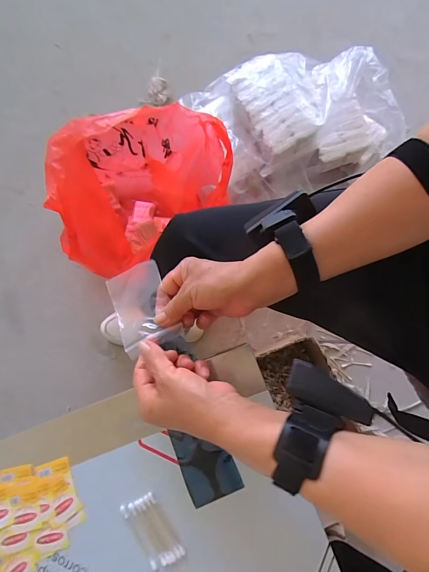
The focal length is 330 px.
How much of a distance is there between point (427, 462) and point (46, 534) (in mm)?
390

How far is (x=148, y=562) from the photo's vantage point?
0.355 m

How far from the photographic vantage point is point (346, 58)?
0.711 meters

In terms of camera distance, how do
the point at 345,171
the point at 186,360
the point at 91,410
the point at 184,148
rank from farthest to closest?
the point at 345,171 > the point at 184,148 > the point at 91,410 > the point at 186,360

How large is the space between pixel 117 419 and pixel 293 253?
279 millimetres

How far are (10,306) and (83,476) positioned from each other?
2.211 feet

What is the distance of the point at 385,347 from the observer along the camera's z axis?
377mm

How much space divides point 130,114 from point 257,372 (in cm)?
51.8

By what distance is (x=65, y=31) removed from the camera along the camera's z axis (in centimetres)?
101.3

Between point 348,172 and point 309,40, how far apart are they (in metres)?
0.490

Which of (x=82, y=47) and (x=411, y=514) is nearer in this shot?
(x=411, y=514)

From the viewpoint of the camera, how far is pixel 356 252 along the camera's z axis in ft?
0.958

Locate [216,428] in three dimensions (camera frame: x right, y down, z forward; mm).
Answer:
(2, 116, 268)

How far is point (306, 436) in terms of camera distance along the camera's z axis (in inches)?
9.71

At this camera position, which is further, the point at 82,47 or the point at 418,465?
the point at 82,47

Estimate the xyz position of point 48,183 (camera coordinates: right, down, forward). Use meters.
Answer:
(-0.309, -0.191, 0.610)

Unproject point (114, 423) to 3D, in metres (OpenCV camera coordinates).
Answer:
(-0.117, 0.161, 0.385)

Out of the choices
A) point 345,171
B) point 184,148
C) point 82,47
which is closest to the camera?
point 184,148

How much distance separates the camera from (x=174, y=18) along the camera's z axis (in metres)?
1.050

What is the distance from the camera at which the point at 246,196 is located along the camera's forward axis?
0.726 m

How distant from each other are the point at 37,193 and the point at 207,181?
21.72 inches

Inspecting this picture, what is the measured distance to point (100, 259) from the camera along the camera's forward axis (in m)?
0.738

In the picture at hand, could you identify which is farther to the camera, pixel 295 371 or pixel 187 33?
pixel 187 33
